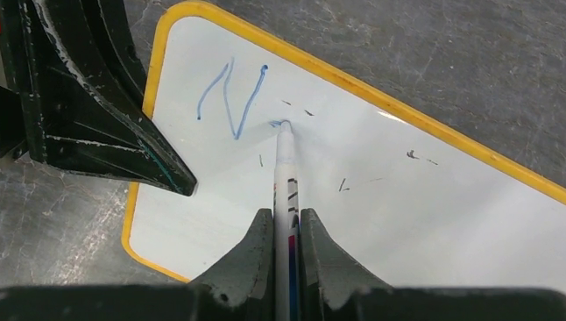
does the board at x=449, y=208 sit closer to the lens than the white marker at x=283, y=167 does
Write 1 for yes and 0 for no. 0
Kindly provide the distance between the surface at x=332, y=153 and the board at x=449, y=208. 2.6 inches
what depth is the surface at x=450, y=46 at 14.4 inches
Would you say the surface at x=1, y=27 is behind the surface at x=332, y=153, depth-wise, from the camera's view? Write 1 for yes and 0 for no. 0
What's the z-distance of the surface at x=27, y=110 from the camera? 7.2 inches
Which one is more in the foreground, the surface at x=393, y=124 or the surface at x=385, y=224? the surface at x=393, y=124
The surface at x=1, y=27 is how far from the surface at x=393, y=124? 6.4 inches
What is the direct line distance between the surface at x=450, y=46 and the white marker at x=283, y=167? 11.3 inches
